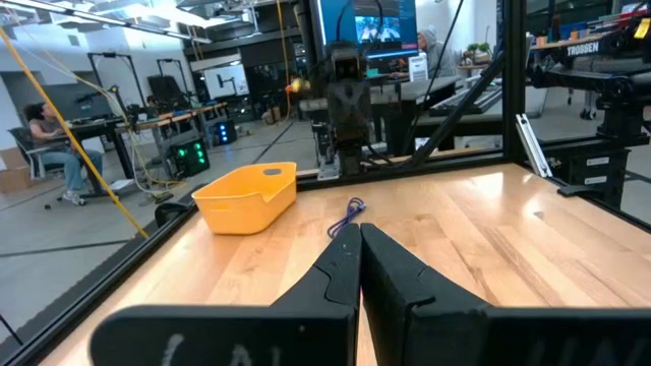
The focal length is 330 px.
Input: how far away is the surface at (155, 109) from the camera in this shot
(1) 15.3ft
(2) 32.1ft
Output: 1
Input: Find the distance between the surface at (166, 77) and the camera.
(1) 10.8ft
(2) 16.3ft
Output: 2
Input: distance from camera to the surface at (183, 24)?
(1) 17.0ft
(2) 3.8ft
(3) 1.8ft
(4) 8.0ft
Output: 1
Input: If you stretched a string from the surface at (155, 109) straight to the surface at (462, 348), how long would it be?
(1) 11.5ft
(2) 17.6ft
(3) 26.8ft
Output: 2
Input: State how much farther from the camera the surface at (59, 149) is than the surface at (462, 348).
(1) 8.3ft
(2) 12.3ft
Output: 2
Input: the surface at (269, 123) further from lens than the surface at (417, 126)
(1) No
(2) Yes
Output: 2
